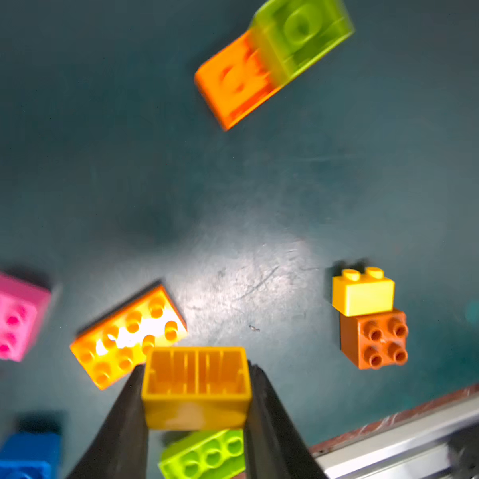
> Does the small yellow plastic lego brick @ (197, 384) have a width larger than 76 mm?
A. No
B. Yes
A. No
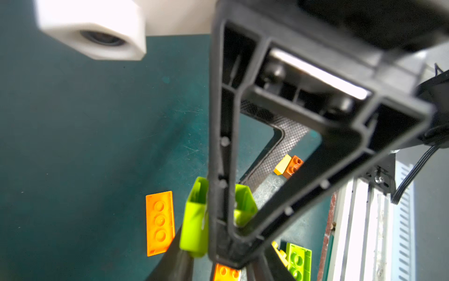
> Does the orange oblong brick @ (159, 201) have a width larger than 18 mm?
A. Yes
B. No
A. Yes
